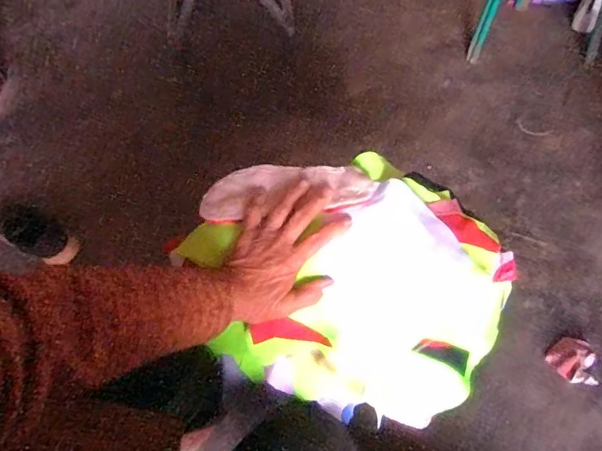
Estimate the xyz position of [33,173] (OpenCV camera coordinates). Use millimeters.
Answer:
(-747, -145, 1330)

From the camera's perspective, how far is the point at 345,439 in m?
0.502

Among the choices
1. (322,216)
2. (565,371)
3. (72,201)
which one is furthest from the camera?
(72,201)

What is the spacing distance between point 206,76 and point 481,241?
120.6 centimetres

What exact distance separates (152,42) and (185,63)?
0.119 m

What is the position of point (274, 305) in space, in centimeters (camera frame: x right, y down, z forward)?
(-2.6, 7.9, 47.2)

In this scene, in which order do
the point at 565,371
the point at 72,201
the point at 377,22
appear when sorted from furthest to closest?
the point at 377,22, the point at 72,201, the point at 565,371

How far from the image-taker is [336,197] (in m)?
0.508

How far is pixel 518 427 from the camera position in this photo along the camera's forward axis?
87.8 centimetres

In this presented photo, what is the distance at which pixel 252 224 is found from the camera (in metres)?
0.514

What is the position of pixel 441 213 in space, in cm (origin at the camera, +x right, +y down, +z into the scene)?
(15.9, -1.3, 54.1)

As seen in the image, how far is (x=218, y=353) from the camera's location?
53.7 cm

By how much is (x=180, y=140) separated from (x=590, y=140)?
1158mm

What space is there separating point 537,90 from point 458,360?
1.093m

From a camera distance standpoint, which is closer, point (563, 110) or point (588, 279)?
point (588, 279)

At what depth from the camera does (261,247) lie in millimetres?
490

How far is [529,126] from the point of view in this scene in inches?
49.50

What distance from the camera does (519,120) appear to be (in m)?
1.274

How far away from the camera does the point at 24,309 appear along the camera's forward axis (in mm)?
356

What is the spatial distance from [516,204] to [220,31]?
1.017 m

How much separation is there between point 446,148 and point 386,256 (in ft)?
2.769

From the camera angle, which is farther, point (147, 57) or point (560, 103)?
point (147, 57)

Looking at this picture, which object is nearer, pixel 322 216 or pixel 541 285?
pixel 322 216
